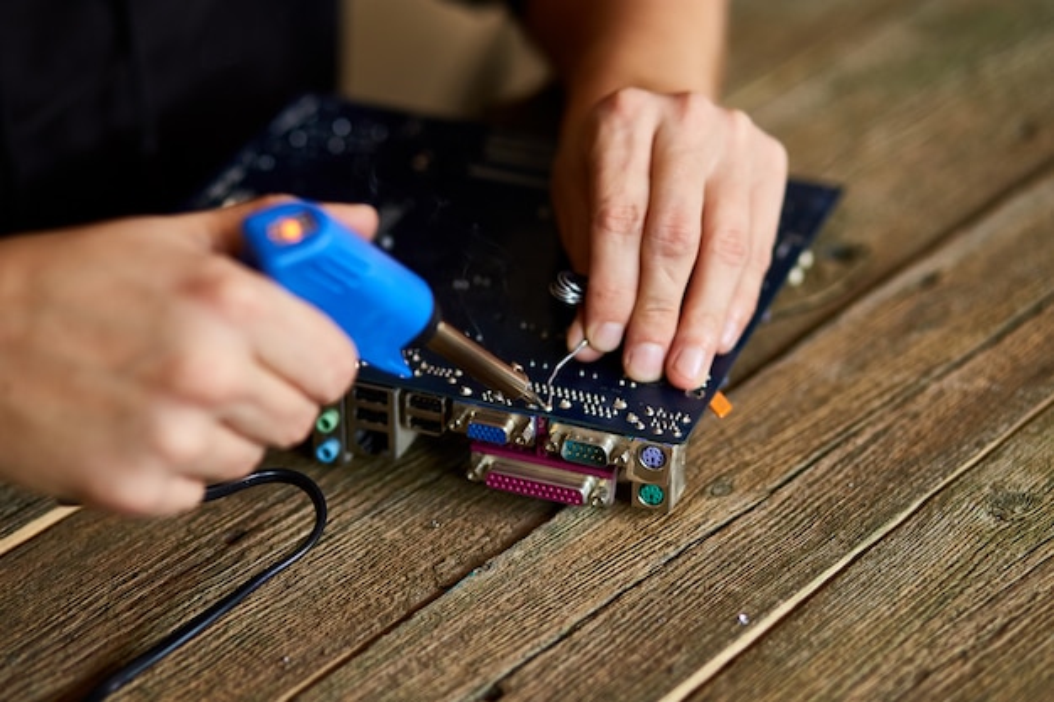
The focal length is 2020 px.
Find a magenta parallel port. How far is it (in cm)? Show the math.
Pixel: (539, 460)
Edges: (470, 445), (615, 475)
Span in pixels = √((615 - 470)² + (475 - 445)²) = 148 px
Physical span ≈ 5.6 cm
Distance = focal length × physical span / span in pixels = 2020 × 5.6 / 148 = 76.4 cm
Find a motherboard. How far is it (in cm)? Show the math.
Pixel: (492, 303)
Edges: (280, 117), (684, 470)
Span in pixels = √((684 - 280)² + (470 - 117)²) = 536 px
Physical span ≈ 21.4 cm
Distance = focal length × physical span / span in pixels = 2020 × 21.4 / 536 = 80.6 cm
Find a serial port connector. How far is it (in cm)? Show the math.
Pixel: (586, 446)
Edges: (549, 438), (625, 453)
Span in pixels = √((625 - 549)² + (453 - 438)²) = 77 px
Physical span ≈ 2.8 cm
Distance = focal length × physical span / span in pixels = 2020 × 2.8 / 77 = 73.5 cm
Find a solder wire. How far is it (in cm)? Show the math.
Pixel: (559, 367)
Edges: (546, 409), (583, 339)
Span in pixels = √((583 - 546)² + (409 - 339)²) = 79 px
Physical span ≈ 3.0 cm
Distance = focal length × physical span / span in pixels = 2020 × 3.0 / 79 = 76.7 cm
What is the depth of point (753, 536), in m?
0.752
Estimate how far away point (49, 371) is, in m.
0.648
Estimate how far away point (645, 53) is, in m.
0.921
